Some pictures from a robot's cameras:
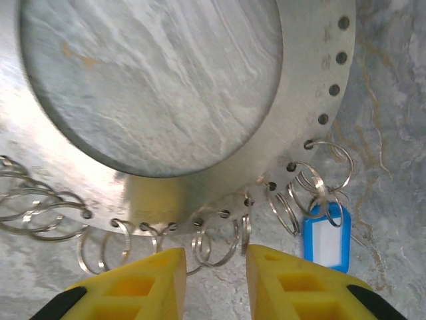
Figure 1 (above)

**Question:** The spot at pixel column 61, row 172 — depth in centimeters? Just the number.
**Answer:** 9.9

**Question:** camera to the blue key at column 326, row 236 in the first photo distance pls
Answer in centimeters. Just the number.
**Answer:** 12.4

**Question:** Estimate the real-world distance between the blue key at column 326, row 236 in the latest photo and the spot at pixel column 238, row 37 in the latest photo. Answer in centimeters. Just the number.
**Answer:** 9.7

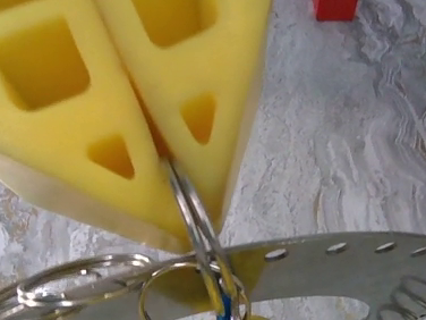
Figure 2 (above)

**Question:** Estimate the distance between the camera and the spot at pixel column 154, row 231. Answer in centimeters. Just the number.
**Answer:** 6.0

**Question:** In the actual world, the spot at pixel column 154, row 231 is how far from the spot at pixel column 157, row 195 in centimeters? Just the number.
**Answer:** 0.6

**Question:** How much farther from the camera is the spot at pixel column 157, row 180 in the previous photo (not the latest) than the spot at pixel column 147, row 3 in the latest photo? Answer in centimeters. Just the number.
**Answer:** 4.3

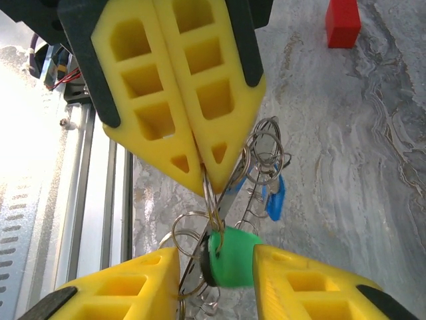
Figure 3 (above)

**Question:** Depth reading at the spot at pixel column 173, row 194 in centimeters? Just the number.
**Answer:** 24.9

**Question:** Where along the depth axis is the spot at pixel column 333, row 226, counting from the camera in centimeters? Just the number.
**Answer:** 21.9

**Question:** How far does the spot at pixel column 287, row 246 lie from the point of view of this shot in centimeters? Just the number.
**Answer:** 21.6

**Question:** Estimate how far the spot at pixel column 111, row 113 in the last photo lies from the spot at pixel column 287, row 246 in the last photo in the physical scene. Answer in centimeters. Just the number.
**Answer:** 18.7

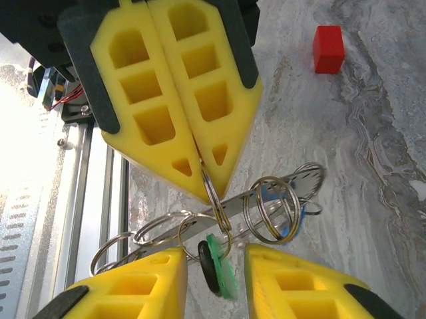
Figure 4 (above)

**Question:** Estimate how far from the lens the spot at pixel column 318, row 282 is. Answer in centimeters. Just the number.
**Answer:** 6.6

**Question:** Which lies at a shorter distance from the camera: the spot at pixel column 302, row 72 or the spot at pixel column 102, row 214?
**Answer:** spot at pixel column 102, row 214

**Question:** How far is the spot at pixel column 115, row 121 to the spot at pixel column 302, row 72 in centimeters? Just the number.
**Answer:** 32.2

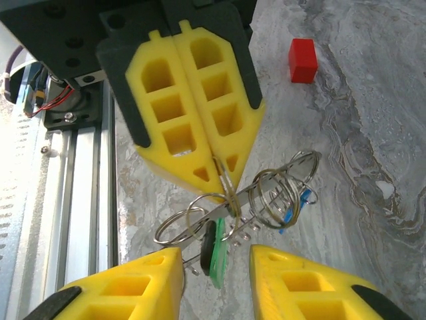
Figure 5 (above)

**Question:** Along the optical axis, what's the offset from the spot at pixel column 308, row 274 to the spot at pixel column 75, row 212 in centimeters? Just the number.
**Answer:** 20.4

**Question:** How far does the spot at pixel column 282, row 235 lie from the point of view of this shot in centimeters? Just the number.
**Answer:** 26.0

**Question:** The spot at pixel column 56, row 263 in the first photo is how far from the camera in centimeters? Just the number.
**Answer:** 11.2

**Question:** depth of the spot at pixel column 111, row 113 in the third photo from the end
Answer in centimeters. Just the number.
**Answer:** 7.8

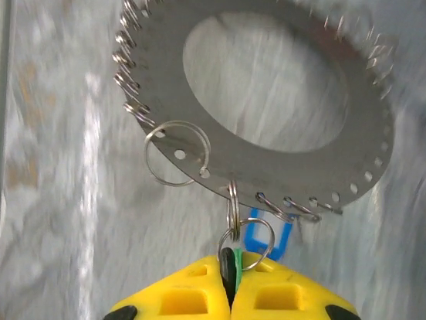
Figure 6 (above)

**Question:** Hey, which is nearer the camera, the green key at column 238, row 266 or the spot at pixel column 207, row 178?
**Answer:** green key at column 238, row 266

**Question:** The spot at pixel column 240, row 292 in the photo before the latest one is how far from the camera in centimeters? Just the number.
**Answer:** 23.4

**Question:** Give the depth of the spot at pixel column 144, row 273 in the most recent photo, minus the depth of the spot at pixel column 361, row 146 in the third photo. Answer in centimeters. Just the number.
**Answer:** -9.0

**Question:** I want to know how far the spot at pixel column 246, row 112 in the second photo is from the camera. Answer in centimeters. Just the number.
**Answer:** 6.3

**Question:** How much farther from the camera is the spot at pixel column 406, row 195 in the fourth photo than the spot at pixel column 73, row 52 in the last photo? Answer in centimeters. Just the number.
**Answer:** 7.4

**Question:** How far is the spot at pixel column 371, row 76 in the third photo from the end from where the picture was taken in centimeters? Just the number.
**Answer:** 33.1

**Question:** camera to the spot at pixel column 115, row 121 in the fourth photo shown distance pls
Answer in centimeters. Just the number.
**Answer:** 7.7

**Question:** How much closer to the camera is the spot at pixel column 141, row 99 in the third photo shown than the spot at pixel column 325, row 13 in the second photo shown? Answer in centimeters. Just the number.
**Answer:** 26.6

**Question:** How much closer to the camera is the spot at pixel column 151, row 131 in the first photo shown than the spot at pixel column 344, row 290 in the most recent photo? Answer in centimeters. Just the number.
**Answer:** 6.6

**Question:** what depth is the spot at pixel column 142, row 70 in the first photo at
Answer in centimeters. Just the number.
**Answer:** 9.1

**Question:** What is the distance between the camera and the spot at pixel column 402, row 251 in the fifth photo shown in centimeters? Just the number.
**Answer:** 25.1

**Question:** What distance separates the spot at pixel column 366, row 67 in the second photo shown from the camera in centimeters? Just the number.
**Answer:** 31.6

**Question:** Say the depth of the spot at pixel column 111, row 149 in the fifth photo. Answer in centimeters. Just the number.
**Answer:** 31.5

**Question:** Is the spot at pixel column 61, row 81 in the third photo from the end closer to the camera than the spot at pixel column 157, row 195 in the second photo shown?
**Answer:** No

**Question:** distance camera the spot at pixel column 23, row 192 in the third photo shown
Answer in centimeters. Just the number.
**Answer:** 26.8

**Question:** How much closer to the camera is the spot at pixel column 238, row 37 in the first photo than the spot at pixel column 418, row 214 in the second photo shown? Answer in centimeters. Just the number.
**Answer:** 15.2

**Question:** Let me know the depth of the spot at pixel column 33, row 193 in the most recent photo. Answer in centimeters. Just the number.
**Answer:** 16.7

